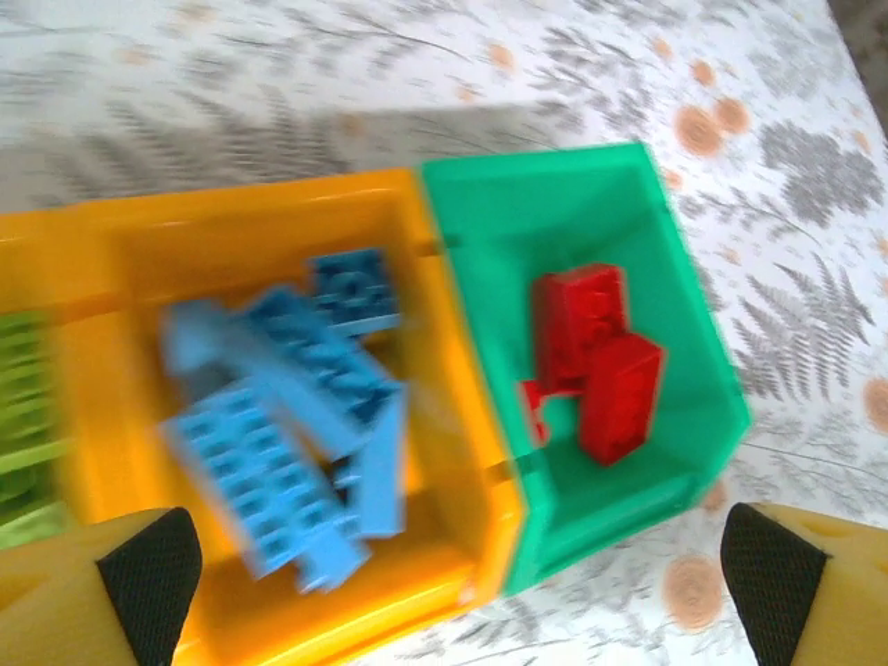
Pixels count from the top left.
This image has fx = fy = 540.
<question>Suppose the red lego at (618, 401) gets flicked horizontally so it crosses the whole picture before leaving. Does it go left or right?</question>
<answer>left</answer>
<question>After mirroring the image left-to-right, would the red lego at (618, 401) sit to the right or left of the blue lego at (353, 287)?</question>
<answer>left</answer>
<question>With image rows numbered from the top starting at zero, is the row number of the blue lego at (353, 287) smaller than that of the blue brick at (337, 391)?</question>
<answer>yes</answer>
